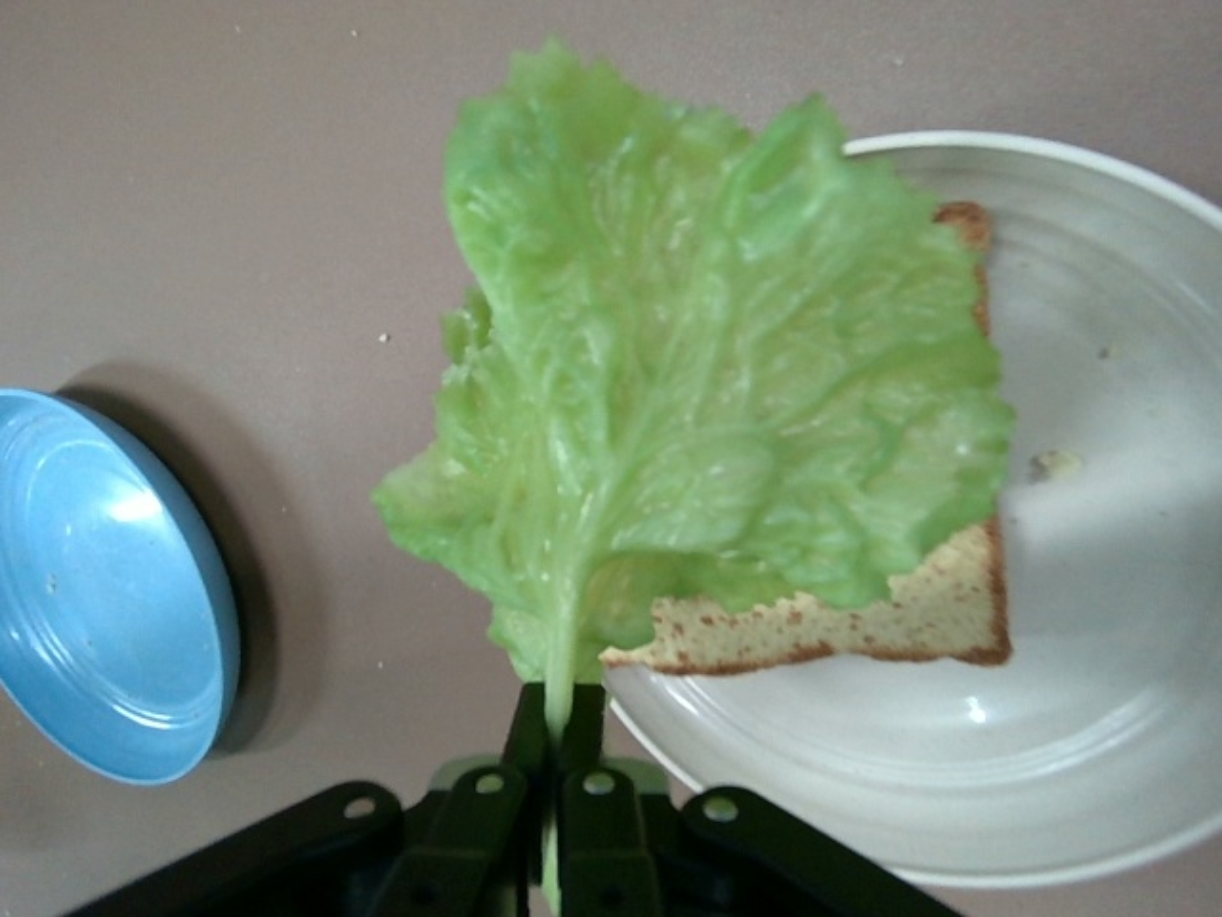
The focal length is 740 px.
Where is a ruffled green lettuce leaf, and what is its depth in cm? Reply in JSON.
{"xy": [709, 383], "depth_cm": 13.7}
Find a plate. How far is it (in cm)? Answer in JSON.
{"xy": [1110, 726], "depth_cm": 19.5}
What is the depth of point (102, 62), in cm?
29.6
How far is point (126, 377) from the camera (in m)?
0.336
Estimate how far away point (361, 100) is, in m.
0.251
